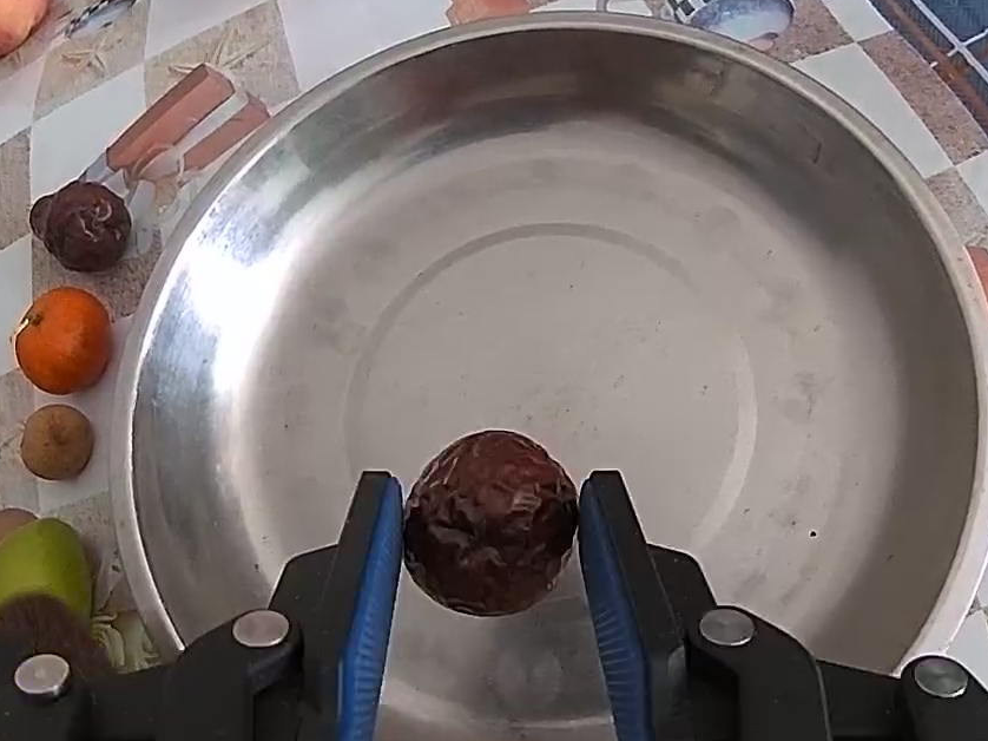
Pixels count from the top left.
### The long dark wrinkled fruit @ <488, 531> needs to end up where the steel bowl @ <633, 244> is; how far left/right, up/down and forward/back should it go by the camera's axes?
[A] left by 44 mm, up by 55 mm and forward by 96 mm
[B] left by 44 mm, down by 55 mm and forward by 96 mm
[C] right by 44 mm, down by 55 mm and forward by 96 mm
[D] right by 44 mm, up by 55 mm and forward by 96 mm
D

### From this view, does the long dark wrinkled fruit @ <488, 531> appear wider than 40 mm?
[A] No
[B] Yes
A

